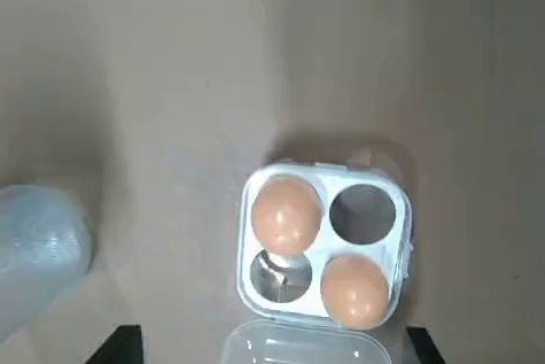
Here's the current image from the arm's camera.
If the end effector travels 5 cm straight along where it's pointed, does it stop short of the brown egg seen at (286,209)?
Yes.

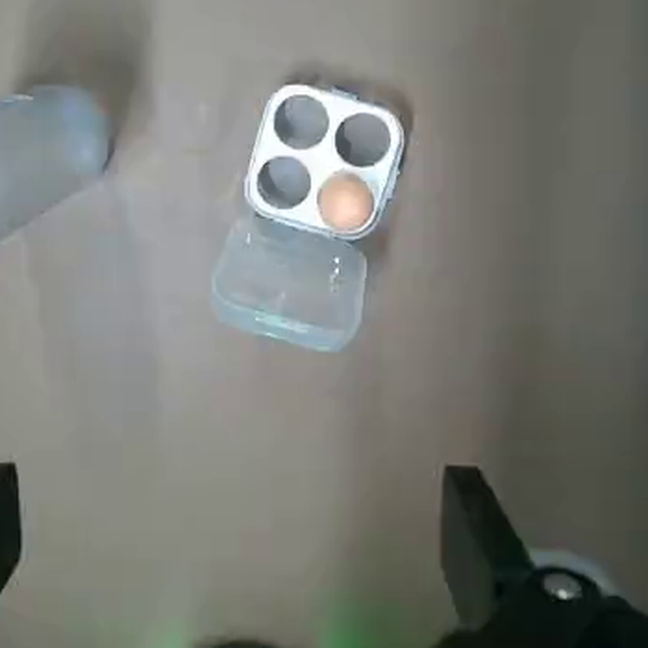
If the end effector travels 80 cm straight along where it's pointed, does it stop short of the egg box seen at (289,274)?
No.

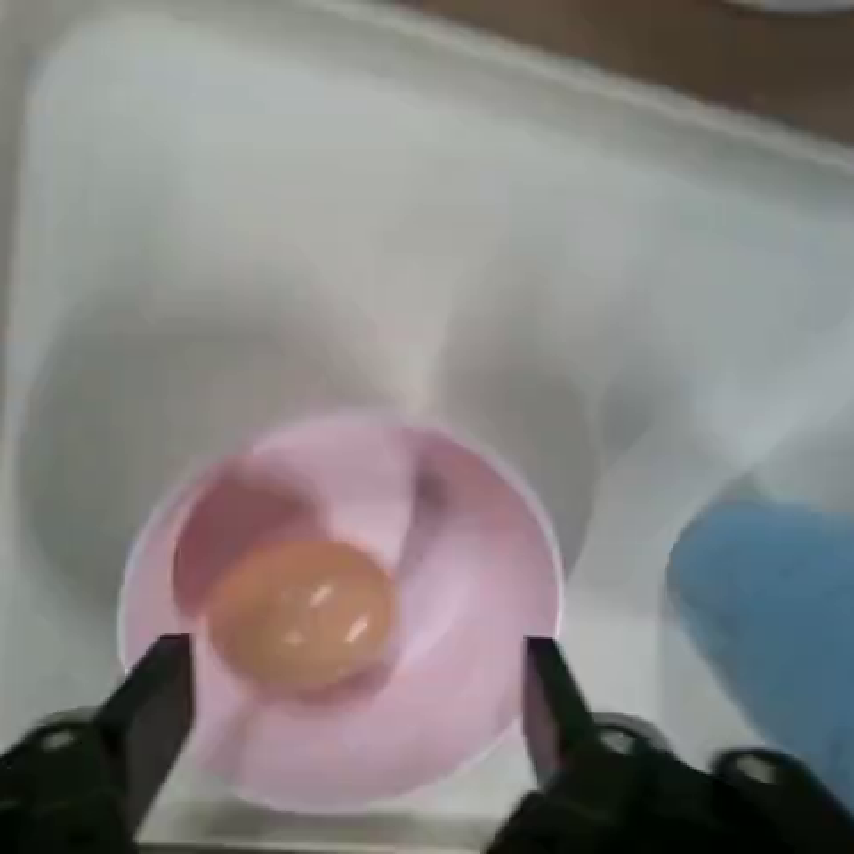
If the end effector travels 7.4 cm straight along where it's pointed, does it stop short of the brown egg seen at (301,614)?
No.

